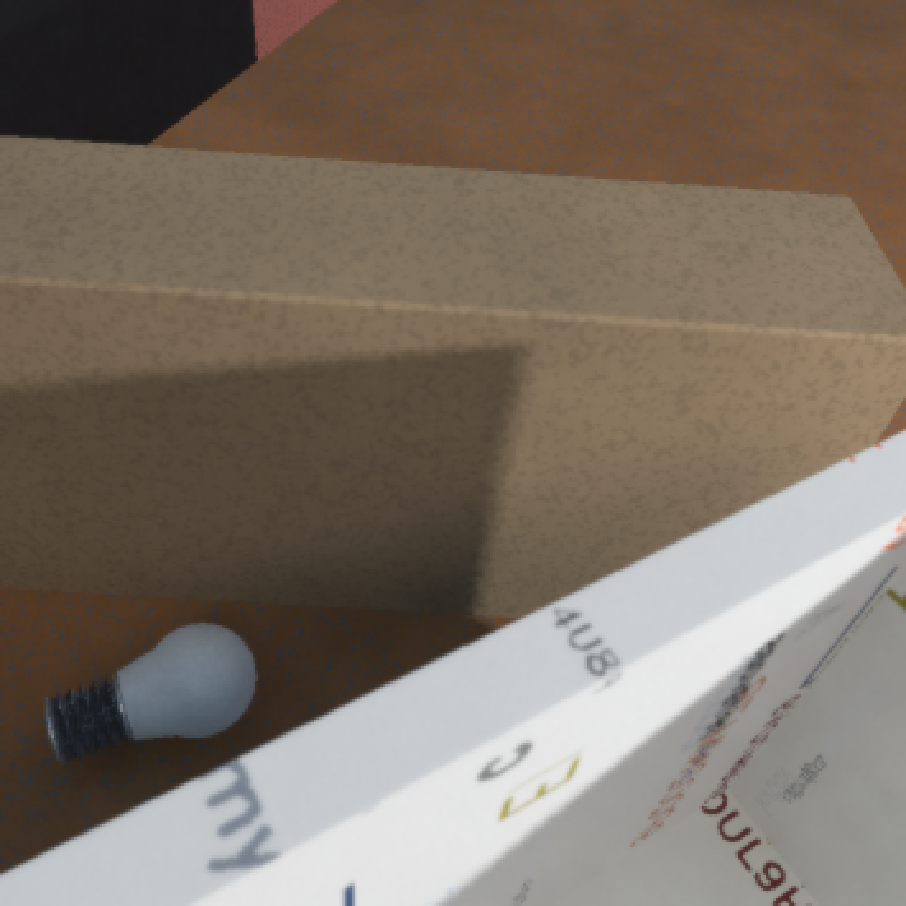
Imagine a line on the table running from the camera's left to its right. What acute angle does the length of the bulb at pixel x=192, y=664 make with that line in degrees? 25
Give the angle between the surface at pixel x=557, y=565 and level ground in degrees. 90
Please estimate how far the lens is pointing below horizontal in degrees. 48
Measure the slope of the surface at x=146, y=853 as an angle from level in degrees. 0
